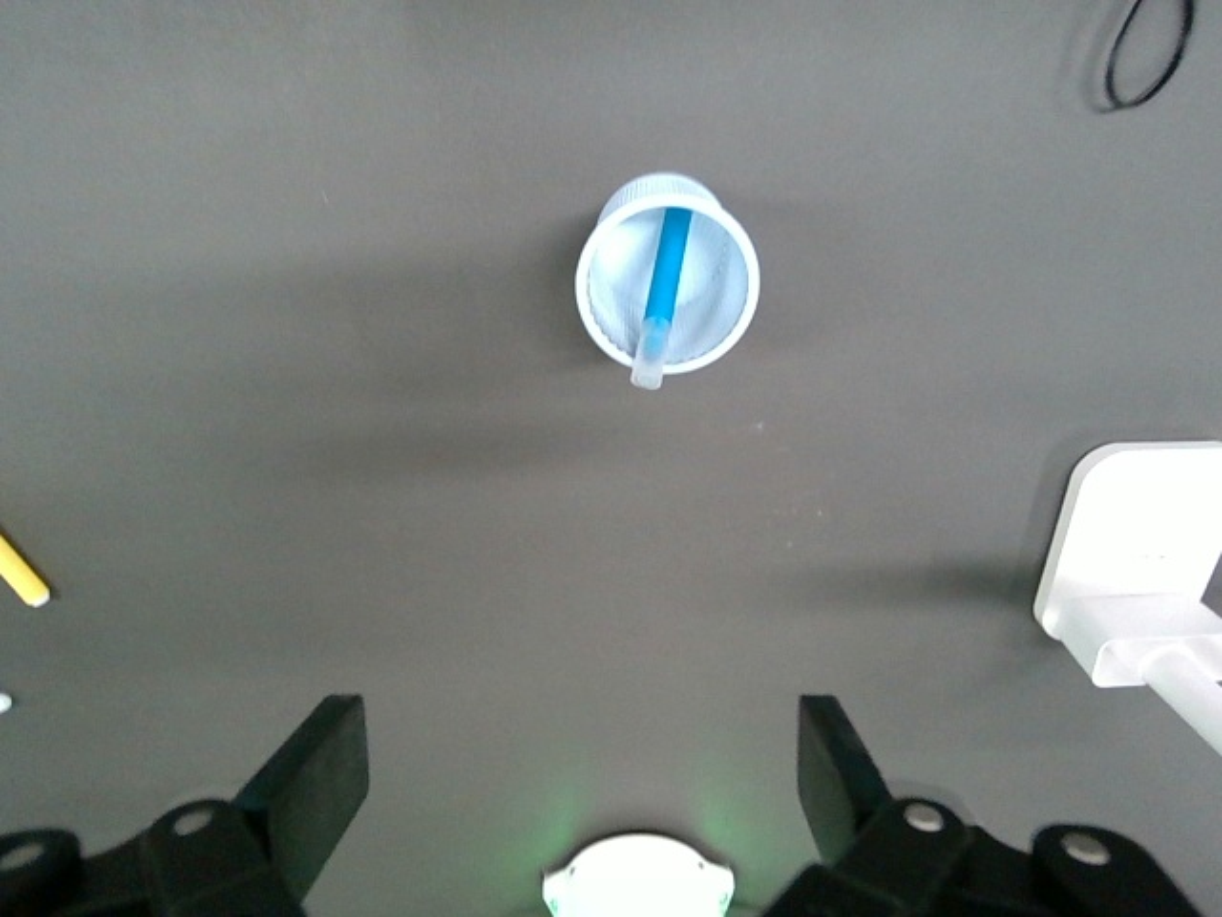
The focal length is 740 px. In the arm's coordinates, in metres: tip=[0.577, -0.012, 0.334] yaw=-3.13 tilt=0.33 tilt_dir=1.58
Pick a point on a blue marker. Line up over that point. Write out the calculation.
Blue marker: at (673, 243)
Going straight down, the gripper lands at: (594, 321)
Offset right in the image ≈ 0.045 m
Offset up in the image ≈ 0.056 m
Image right, in the arm's axes = (cos(yaw), sin(yaw)) = (cos(-3.13), sin(-3.13)) = (-1.000, -0.012)
Image up, in the arm's axes = (-sin(yaw), cos(yaw)) = (0.012, -1.000)
Move = offset right × image right + offset up × image up = 0.045 × (-1.000, -0.012) + 0.056 × (0.012, -1.000) = (-0.044, -0.057) m
Target = tip + move = (0.577, -0.012) + (-0.044, -0.057) = (0.533, -0.069) m
Length of the move = √((-0.044)² + (-0.057)²) = 0.072 m
Already lined up (within 0.02 m)? 0.072 ≥ 0.02, so no
